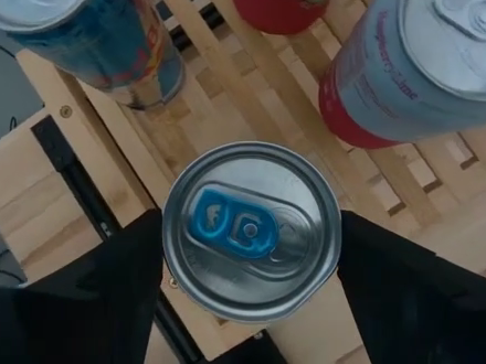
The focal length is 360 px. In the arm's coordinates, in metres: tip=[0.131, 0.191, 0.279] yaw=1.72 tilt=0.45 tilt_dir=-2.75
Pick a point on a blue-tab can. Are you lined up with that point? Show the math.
Blue-tab can: pixel (252, 229)
Where the gripper would land: (257, 231)
Offset right in the picture ≈ -0.001 m
Offset up in the picture ≈ 0.000 m
Picture right, in the arm's axes = (cos(yaw), sin(yaw)) = (cos(1.72), sin(1.72)) = (-0.149, 0.989)
Picture up, in the arm's axes = (-sin(yaw), cos(yaw)) = (-0.989, -0.149)
Move = offset right * picture right + offset up * picture up = -0.001 * (-0.149, 0.989) + 0.000 * (-0.989, -0.149) = (0.000, -0.001) m
Target = tip + move = (0.131, 0.191) + (0.000, -0.001) = (0.131, 0.190) m
Length of the move = sqrt(0.000^2 + (-0.001)^2) = 0.001 m
Lined up (within 0.02 m)? 0.001 < 0.02, so yes
